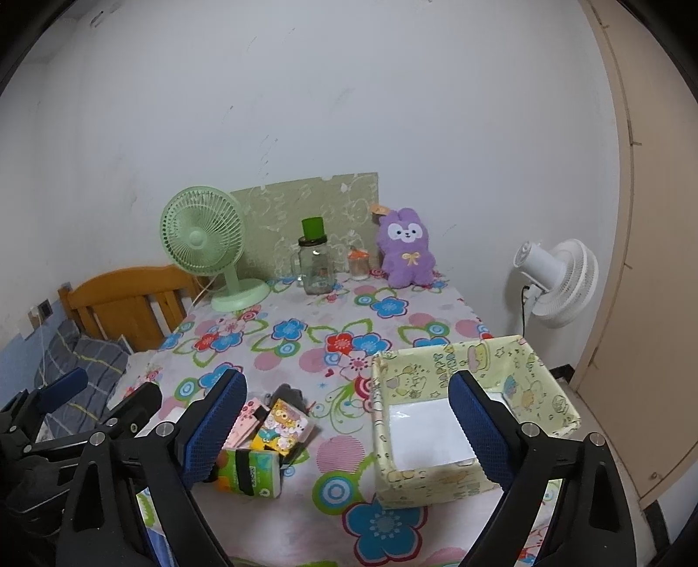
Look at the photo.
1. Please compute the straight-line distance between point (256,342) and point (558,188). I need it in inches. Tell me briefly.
approx 40.9 inches
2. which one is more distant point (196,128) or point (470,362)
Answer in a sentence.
Point (196,128) is deeper.
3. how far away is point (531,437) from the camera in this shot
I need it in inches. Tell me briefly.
About 2.4 inches from the camera.
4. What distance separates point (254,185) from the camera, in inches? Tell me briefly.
26.5 inches from the camera.
